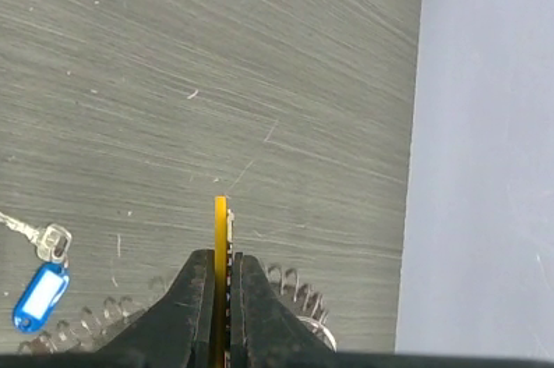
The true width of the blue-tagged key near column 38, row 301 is 2 centimetres.
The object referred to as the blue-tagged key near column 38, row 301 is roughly 5 centimetres long.
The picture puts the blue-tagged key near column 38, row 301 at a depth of 36 centimetres.
